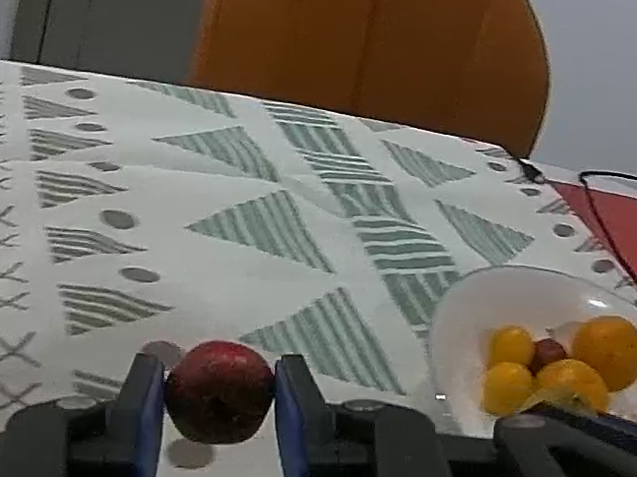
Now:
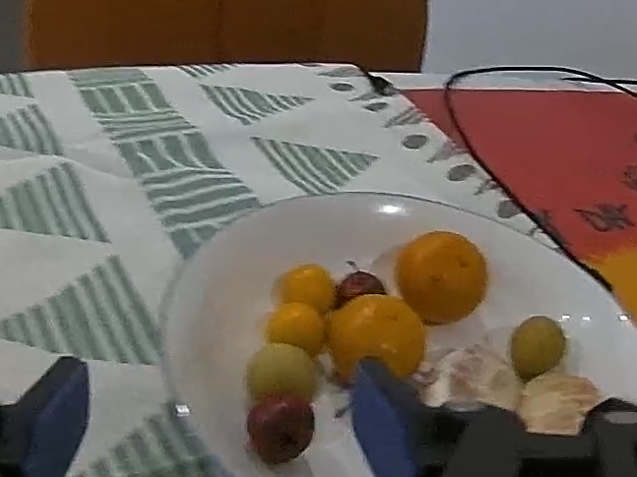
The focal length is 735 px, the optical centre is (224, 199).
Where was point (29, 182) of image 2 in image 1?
[254, 202]
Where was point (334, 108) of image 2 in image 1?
[495, 186]
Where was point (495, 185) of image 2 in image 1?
[632, 282]
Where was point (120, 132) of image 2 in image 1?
[324, 171]
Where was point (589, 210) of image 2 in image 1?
out of view
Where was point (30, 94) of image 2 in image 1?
[232, 115]
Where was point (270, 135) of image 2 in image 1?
[450, 201]
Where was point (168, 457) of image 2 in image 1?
hidden
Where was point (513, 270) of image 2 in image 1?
out of view
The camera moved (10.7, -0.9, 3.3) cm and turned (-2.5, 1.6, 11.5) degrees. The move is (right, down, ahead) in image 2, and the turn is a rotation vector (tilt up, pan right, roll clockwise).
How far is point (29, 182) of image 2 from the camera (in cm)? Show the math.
Match in image 1: (254, 202)
Lens distortion: small
Without the rotation = (254, 202) rotated by (2.5, -1.6, -11.5) degrees = (230, 166)
Disparity in x = 230 - 29 = 201 px
Pixels from centre = 230 - 224 = 6 px
Depth = (focal length * move right - pixels from centre * move ahead) / disparity = (735 * 10.7 - 6 * 3.3) / 201 = (7864.5 - 19.8) / 201 = 7844.7 / 201 = 39.0 cm
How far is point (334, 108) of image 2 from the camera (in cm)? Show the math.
Match in image 1: (495, 186)
Lens distortion: too large to triangulate
Depth: about 50.5 cm
